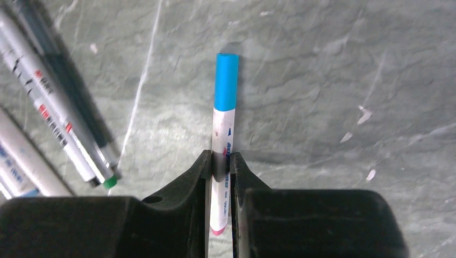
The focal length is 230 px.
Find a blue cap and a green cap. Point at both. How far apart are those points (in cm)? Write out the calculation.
Blue cap: pixel (227, 64), depth ≈ 12.2 cm
Green cap: pixel (109, 182), depth ≈ 17.0 cm
Difference across the image ≈ 11.4 cm
Depth difference = 17.0 − 12.2 = 4.8 cm
Straight-line distance = √(difference across the image² + depth difference²) = √(11.4² + 4.8²) = 12.4 cm
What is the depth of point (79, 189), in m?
0.188
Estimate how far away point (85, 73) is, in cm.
14.7
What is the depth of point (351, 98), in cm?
12.9
